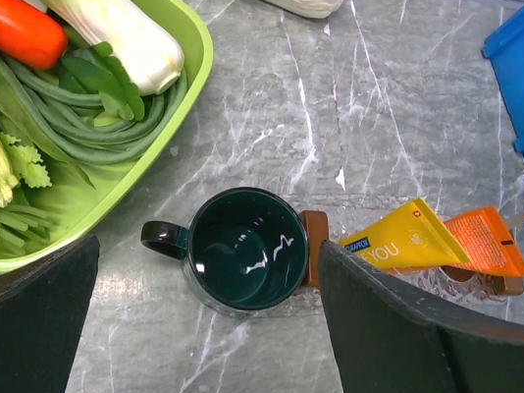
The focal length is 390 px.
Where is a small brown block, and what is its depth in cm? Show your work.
Pixel: (314, 219)
Edge pixels: (313, 210), (316, 286)
Apparent span = √((316 - 313)² + (286 - 210)²) = 76 px
Actual span ≈ 5.8 cm
Depth = focal length × actual span / apparent span = 390 × 5.8 / 76 = 29.8 cm
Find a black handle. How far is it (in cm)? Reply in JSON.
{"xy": [163, 238], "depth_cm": 27.8}
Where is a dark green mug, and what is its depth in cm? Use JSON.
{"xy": [241, 249], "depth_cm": 34.9}
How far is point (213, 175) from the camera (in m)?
0.38
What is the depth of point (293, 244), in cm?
29.5
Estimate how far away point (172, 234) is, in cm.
27.9
